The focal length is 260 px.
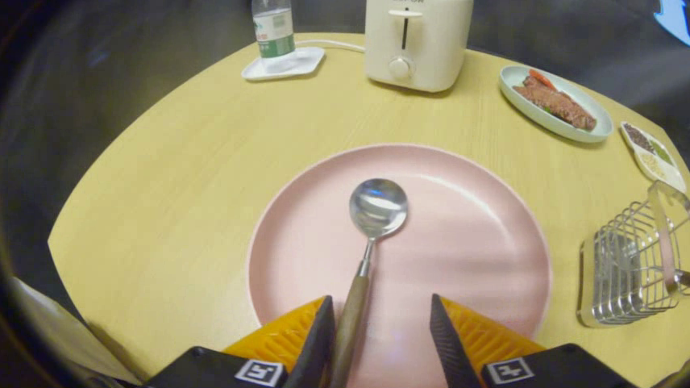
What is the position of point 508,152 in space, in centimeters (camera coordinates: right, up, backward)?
(17.6, 5.3, -24.5)

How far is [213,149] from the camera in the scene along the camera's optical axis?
0.961ft

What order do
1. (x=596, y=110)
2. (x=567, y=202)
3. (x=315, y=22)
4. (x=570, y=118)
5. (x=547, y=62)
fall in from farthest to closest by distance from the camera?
1. (x=315, y=22)
2. (x=547, y=62)
3. (x=596, y=110)
4. (x=570, y=118)
5. (x=567, y=202)

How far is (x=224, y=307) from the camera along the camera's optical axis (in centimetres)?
17.3

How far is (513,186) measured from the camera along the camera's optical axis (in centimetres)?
21.8

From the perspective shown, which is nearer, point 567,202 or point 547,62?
point 567,202

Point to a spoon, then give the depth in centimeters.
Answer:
(367,251), 17.2 centimeters

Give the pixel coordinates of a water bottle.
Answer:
(272, 18)

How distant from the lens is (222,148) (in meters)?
0.291

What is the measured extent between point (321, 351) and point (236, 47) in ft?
3.086

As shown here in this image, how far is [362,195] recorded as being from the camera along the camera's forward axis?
0.673ft

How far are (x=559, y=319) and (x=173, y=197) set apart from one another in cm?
39.1

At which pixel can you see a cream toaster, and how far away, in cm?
(417, 39), 25.2 cm

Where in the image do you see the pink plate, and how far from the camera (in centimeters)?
[466,236], 18.3 centimeters

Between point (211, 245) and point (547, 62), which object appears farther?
point (547, 62)

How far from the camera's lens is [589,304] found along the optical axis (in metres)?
0.115

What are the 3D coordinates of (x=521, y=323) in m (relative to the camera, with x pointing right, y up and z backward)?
(0.110, -0.098, -0.123)

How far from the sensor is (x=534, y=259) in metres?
0.147

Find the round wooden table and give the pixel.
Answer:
[172, 178]

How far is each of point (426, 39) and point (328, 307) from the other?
317 mm

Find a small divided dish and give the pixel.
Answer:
[653, 155]

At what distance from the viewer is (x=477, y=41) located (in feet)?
1.594

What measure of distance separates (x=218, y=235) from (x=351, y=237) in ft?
0.399
